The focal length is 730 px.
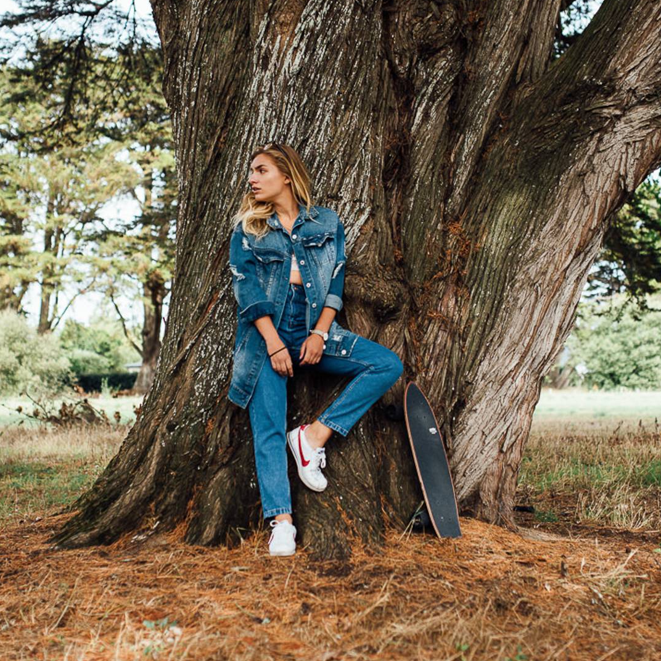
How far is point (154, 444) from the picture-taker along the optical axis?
13.8 ft

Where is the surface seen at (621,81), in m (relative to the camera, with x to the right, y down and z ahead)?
(1.71, -1.46, 4.22)

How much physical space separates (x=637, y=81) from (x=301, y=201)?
82.9 inches

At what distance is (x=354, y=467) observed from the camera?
395 cm

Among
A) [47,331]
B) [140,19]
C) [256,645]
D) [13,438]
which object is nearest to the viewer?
[256,645]

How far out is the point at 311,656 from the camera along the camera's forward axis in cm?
253

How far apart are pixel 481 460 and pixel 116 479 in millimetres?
2193

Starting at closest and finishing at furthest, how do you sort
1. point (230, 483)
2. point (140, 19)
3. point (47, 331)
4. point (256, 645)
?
point (256, 645) < point (230, 483) < point (140, 19) < point (47, 331)

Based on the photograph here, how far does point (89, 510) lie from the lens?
4.25 metres

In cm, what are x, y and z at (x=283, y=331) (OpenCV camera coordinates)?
(-26, 0, 404)

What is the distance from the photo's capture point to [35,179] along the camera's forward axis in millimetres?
31502

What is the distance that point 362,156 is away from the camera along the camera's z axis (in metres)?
4.27

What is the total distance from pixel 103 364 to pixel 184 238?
115ft

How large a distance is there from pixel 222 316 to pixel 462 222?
158 centimetres

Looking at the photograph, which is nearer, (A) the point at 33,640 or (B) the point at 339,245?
(A) the point at 33,640

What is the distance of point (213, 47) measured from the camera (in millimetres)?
4673

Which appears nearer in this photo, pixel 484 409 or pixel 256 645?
pixel 256 645

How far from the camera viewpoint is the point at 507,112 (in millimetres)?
4640

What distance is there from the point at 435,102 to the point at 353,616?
3118 millimetres

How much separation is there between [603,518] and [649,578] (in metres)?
1.78

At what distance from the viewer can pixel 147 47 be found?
399 inches

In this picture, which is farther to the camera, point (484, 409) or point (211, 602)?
point (484, 409)

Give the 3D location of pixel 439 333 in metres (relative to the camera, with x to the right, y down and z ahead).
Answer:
(0.66, 0.02, 4.42)
